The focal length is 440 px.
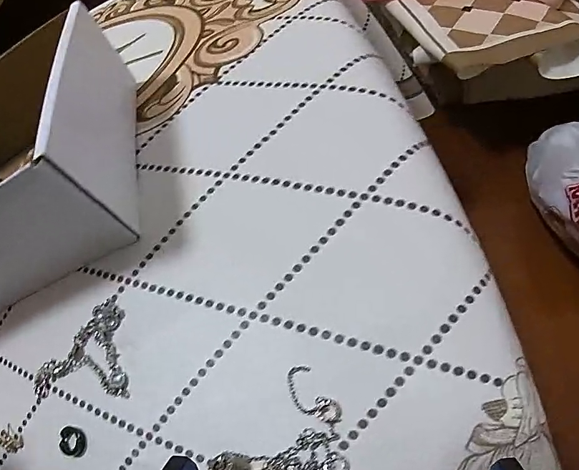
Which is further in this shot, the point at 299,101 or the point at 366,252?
the point at 299,101

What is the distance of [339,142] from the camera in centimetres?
19.0

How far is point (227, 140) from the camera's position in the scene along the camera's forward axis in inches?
8.15

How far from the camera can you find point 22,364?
18.5 centimetres

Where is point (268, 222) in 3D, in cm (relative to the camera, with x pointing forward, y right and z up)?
(18.0, -0.8, 0.5)

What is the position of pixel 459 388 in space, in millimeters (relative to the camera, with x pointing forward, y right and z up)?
(133, 57, -50)

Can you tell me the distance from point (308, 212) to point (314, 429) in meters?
0.084

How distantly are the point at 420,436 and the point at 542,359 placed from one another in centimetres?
48.9

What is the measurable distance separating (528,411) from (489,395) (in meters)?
0.016

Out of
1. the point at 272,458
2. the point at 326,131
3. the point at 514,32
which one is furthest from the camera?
the point at 514,32

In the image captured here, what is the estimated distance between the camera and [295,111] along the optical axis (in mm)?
205

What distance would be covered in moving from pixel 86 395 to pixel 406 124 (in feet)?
0.597

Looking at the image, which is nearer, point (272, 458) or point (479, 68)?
point (272, 458)

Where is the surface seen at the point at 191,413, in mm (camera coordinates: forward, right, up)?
(153, -38, -65)

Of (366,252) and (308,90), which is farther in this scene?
(308,90)

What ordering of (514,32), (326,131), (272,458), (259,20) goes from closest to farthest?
(272,458) < (326,131) < (259,20) < (514,32)

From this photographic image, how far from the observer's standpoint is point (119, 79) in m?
0.224

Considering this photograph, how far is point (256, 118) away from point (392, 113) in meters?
0.063

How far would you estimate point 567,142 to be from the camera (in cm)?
53.7

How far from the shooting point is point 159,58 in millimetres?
258

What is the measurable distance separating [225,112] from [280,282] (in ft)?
0.325

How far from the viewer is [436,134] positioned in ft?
2.307

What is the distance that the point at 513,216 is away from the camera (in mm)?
607
